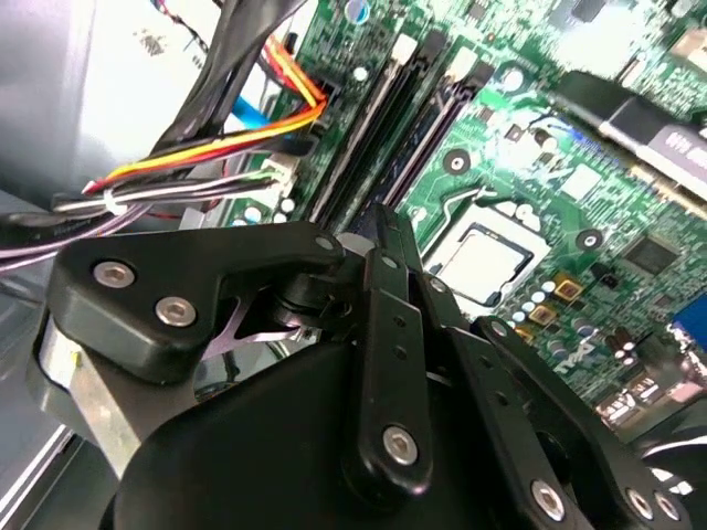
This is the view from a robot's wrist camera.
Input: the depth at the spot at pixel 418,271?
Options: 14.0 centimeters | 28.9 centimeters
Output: 14.0 centimeters
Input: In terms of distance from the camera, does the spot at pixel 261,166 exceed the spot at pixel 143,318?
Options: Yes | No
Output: Yes
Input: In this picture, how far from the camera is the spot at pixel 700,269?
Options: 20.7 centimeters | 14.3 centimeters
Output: 20.7 centimeters
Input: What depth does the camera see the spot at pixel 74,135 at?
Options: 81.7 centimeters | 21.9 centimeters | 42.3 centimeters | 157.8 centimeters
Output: 21.9 centimeters
